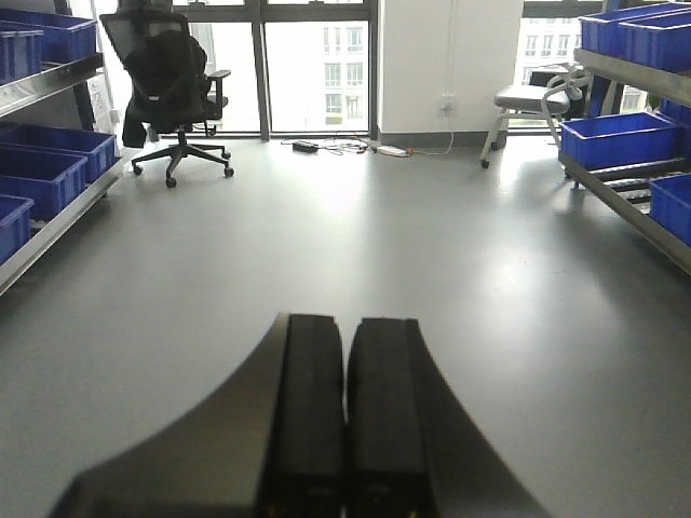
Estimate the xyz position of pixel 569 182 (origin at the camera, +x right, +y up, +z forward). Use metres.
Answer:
(1.371, 0.304, 3.123)

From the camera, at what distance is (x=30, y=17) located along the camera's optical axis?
98.95 inches

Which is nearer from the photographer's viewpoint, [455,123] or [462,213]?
[462,213]

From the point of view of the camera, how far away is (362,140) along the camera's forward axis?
3.975m

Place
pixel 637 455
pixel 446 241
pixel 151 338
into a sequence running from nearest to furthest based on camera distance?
pixel 637 455 → pixel 151 338 → pixel 446 241

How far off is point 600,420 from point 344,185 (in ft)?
6.565

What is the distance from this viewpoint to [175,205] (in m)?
2.885

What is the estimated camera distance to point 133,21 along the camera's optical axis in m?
2.929

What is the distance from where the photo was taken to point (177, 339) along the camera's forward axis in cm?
177.1

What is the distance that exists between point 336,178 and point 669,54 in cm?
178.5

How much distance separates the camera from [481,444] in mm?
80

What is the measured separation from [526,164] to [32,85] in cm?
277.2

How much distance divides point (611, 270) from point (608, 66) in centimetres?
100.1

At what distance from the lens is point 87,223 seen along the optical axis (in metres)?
2.655

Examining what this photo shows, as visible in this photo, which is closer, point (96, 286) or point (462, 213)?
point (96, 286)

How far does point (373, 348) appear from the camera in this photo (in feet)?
0.324

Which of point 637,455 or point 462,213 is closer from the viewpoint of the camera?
point 637,455

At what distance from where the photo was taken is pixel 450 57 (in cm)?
366.0

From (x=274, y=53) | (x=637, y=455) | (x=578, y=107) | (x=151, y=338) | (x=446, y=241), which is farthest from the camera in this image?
(x=274, y=53)

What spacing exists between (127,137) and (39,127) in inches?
27.43

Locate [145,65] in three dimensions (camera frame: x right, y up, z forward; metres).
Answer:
(-1.060, 0.957, 3.022)

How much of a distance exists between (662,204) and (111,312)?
6.824 feet

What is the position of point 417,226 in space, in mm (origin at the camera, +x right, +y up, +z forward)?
(410, 44, 2616)
